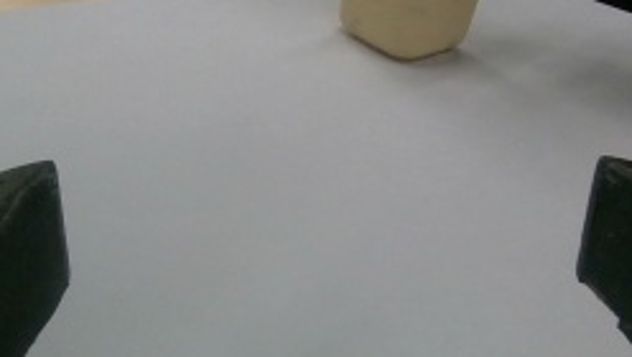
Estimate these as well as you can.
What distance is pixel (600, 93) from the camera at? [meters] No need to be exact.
0.42 metres.
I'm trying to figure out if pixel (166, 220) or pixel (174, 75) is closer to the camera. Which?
Pixel (166, 220).
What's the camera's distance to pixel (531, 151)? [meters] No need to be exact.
0.34 metres.
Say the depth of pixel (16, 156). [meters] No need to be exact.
0.25 metres.
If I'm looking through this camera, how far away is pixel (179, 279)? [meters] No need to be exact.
0.22 metres.
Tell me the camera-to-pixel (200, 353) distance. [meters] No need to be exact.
0.19 metres.
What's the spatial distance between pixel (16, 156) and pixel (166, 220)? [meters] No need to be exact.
0.09 metres.
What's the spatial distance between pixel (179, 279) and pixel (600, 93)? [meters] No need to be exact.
0.35 metres.
